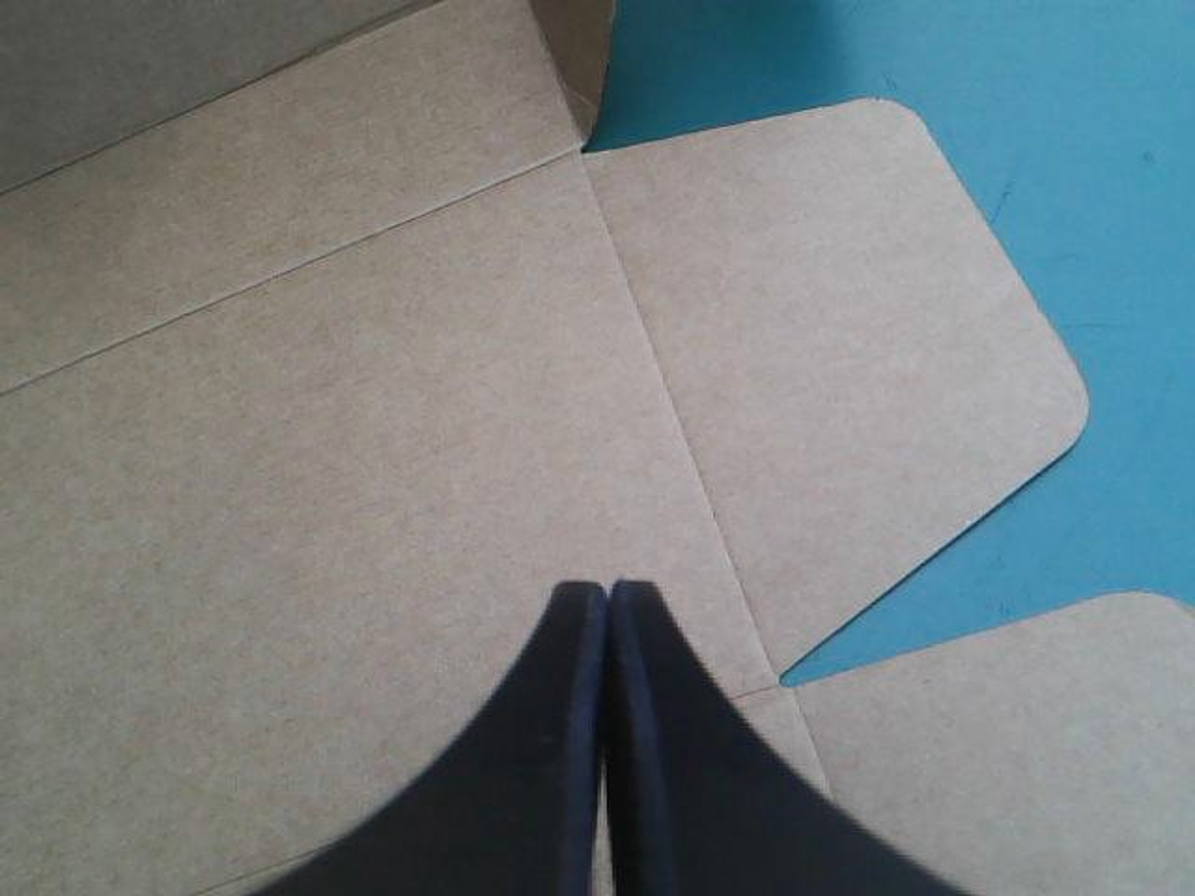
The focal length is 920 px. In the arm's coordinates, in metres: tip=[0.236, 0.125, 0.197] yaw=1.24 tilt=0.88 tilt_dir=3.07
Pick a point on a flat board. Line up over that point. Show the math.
Flat board: at (374, 374)
Going straight down, the gripper lands at: (737, 753)
Error right in the image ≈ -0.109 m
Error up in the image ≈ 0.116 m
Image right, in the arm's axes = (cos(yaw), sin(yaw)) = (cos(1.24), sin(1.24)) = (0.325, 0.946)
Image up, in the arm's axes = (-sin(yaw), cos(yaw)) = (-0.946, 0.325)
Move = error right × image right + error up × image up = -0.109 × (0.325, 0.946) + 0.116 × (-0.946, 0.325) = (-0.145, -0.065) m
Goal = tip + move = (0.236, 0.125) + (-0.145, -0.065) = (0.091, 0.060) m
Length of the move = √((-0.145)² + (-0.065)²) = 0.159 m
Lined up already (within 0.02 m)? 0.159 ≥ 0.02, so no
